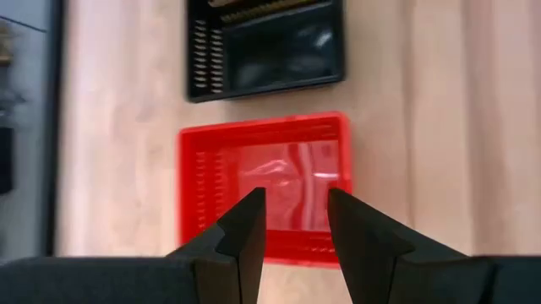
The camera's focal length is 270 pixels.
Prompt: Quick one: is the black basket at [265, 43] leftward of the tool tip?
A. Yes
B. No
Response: A.

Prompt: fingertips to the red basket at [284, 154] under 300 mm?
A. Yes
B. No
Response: A.

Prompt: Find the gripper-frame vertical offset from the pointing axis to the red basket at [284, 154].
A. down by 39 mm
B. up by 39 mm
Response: A.

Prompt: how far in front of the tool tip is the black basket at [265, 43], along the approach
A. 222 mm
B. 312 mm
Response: A.

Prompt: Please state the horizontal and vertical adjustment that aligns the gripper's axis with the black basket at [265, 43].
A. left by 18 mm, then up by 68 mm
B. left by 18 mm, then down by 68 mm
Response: A.

